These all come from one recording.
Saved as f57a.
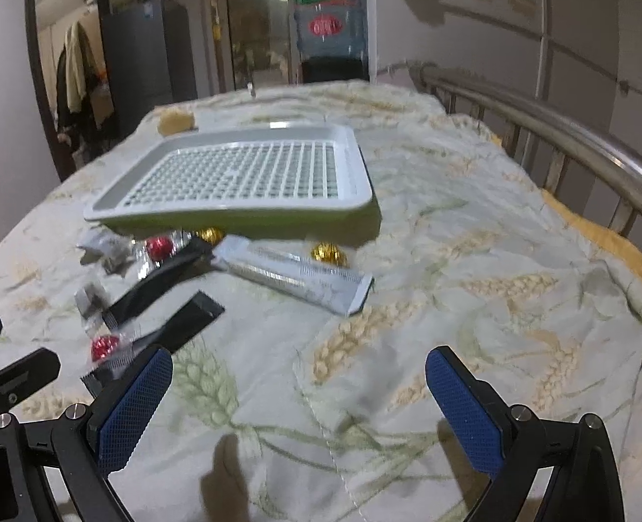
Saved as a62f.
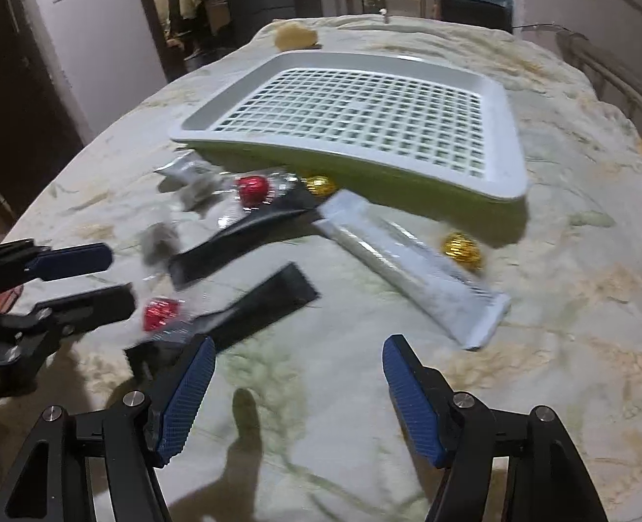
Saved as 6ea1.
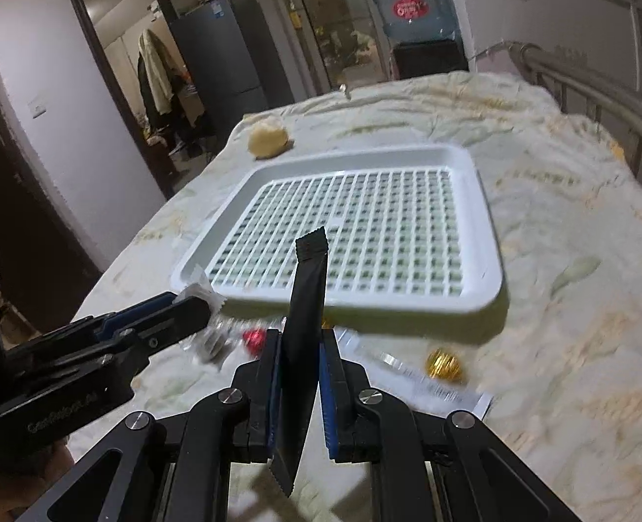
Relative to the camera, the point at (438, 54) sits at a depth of 734 mm.
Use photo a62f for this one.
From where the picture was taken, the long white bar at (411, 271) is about 168 mm away.
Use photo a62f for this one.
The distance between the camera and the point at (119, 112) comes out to 1206 mm.
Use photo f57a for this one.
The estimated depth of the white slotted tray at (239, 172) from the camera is 364 mm.
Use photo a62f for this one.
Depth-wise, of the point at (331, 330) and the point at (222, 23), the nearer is the point at (331, 330).
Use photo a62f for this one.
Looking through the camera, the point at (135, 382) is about 136 mm away.
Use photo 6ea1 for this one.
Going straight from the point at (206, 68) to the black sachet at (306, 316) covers 2328 mm.
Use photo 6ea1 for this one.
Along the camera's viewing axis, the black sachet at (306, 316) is 110 mm out.
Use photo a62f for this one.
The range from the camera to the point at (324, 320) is 158 mm.
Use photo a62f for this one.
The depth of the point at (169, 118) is 337 mm.
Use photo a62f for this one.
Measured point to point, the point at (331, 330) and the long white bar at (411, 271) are 57 mm apart.
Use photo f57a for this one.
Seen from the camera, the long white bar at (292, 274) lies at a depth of 227 mm.
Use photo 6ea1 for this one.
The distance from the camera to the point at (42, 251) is 1178 mm.
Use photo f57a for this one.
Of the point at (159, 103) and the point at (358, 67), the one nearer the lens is the point at (358, 67).
